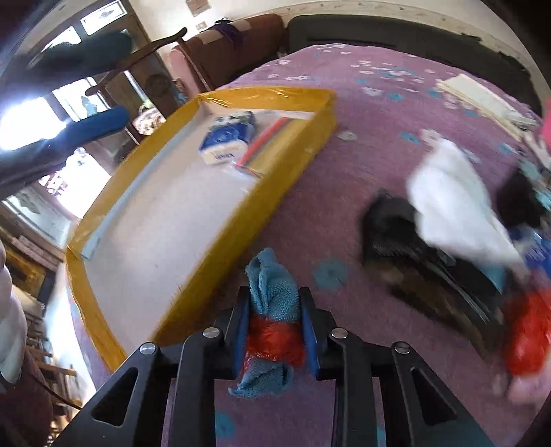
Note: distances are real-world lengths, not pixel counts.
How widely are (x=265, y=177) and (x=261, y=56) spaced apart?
5.154ft

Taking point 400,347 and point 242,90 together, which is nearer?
point 400,347

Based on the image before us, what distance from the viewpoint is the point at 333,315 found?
4.65 inches

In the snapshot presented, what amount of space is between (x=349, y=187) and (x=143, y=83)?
0.834 metres

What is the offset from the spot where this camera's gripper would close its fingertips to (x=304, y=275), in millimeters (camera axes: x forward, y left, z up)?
(7, -20, 12)

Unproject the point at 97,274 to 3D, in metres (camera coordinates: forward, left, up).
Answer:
(0.190, 0.212, -0.045)

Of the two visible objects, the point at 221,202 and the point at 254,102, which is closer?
the point at 221,202

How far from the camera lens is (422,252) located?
0.090 meters

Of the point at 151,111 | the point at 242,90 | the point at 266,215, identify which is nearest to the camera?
the point at 266,215

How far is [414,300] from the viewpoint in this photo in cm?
10.0

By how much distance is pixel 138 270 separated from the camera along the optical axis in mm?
173

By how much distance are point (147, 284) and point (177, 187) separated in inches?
4.42

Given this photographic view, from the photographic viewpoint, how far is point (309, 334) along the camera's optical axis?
84mm

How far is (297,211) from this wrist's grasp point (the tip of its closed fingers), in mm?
67

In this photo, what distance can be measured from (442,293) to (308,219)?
0.347ft

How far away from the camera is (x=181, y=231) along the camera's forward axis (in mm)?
180

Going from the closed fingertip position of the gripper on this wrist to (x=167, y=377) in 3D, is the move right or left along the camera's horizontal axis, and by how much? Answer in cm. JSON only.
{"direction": "left", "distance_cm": 4.2}

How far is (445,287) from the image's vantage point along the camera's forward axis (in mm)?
83

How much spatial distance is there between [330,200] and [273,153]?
0.211ft

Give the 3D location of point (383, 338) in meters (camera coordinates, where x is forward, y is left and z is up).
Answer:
(0.102, -0.066, -0.060)

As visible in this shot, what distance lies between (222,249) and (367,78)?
36.6 centimetres

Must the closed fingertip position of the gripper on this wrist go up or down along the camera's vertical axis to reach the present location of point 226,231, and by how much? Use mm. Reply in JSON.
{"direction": "up", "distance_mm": 40}

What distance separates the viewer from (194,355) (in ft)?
0.206

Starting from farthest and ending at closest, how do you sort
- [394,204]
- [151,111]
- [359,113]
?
[151,111], [359,113], [394,204]

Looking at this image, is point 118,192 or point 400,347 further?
point 118,192

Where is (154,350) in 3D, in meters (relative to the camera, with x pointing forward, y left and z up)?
(0.064, 0.045, -0.043)

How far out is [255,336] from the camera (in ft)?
0.312
